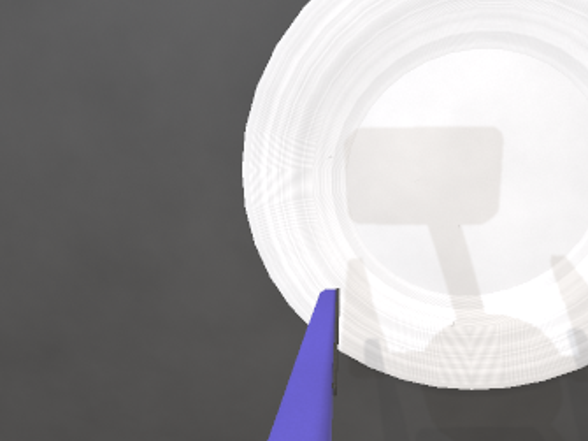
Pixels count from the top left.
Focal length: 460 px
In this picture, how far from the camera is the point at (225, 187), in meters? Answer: 0.249 m
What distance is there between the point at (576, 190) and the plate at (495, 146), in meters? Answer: 0.045 m
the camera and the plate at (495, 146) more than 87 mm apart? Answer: yes
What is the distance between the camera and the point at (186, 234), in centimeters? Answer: 26.5 cm
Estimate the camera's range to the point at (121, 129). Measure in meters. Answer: 0.250 m
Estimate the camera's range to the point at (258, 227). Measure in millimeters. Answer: 226 mm
